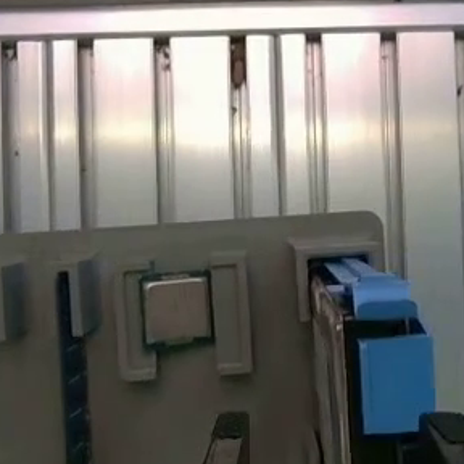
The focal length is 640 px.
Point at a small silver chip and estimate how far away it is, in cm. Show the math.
Location: (173, 311)
Edges: (174, 274), (178, 343)
Span in pixels = √((178 - 174)² + (343 - 274)²) = 69 px
True span ≈ 3.4 cm
Depth = focal length · true span / span in pixels = 640 · 3.4 / 69 = 31.5 cm
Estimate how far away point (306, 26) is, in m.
0.338
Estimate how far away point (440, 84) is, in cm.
34.1
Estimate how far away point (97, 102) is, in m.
0.333
